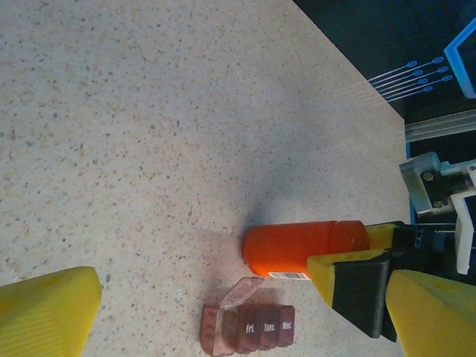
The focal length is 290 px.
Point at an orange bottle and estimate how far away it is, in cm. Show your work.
Position in the image: (277, 249)
Edge pixels: (244, 255), (369, 246)
Size in the image = √((369 − 244)² + (255 − 246)²) = 125 px
Real size ≈ 11.6 cm
Distance from the camera = focal length × real size ÷ size in the image = 290 × 11.6 ÷ 125 = 26.9 cm
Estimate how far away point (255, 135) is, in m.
0.341
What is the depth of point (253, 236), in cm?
29.2
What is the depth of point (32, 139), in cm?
18.7
